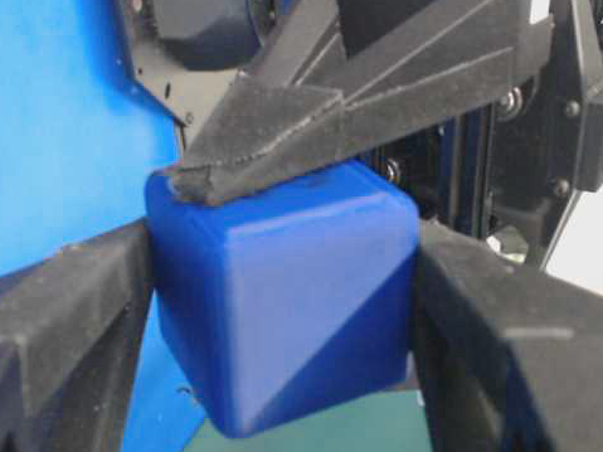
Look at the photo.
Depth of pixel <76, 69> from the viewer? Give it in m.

approximately 0.495 meters

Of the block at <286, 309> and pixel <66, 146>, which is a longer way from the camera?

pixel <66, 146>

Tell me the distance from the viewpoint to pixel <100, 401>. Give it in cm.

approximately 12.6 centimeters

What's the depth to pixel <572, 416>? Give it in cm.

approximately 8.1 centimeters

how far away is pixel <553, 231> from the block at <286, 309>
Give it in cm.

approximately 11.5 centimeters

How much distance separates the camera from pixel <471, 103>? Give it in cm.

approximately 16.9 centimeters

